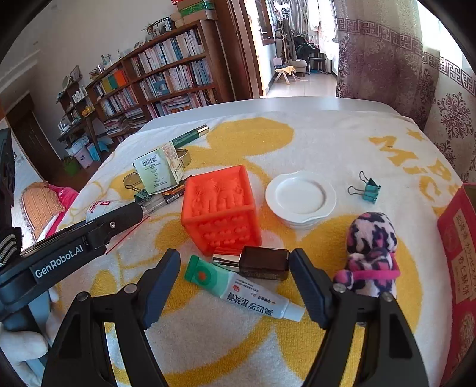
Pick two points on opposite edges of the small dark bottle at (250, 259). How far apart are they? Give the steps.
True size ≈ 2.4 cm
Opposite edges: (249, 277), (252, 246)
Size in the image = √((252 − 249)² + (277 − 246)²) = 31 px
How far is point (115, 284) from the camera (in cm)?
15.0
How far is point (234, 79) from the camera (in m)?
1.188
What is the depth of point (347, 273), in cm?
8.2
